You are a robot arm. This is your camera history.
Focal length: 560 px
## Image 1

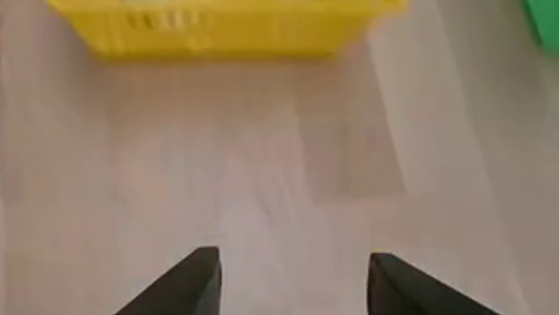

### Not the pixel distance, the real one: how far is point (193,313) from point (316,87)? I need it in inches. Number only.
8.9

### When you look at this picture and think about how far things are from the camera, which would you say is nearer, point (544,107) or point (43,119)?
point (43,119)

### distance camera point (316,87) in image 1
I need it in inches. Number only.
11.4

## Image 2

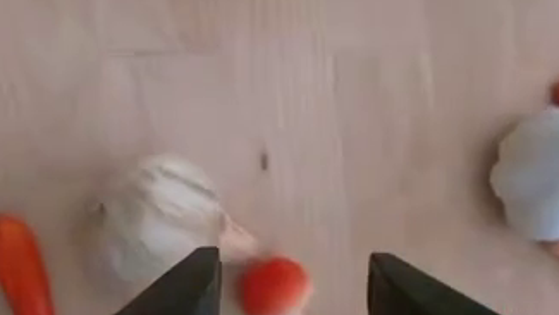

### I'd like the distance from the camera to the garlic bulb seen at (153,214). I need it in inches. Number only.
6.6

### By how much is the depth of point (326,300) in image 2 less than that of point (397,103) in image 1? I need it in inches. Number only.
2.6

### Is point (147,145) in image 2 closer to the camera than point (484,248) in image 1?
Yes.

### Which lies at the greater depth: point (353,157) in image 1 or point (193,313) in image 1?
point (353,157) in image 1

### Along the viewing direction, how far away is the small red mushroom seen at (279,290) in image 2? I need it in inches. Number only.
8.0

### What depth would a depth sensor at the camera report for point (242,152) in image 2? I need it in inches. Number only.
8.7

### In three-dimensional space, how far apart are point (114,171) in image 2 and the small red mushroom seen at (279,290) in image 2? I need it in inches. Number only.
2.9

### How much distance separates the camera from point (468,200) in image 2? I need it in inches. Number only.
10.1

